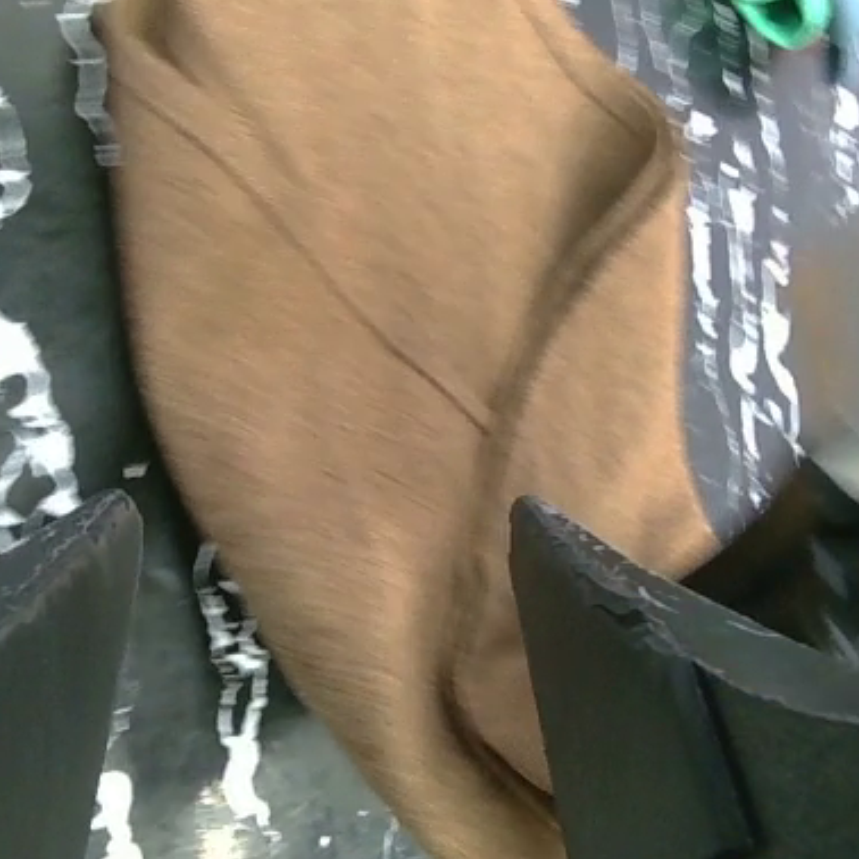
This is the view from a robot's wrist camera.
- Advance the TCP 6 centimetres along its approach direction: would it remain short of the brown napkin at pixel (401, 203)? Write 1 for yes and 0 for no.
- 1
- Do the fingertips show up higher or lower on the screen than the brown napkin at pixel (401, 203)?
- Lower.
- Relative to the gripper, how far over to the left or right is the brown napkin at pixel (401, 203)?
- Right 18 millimetres.
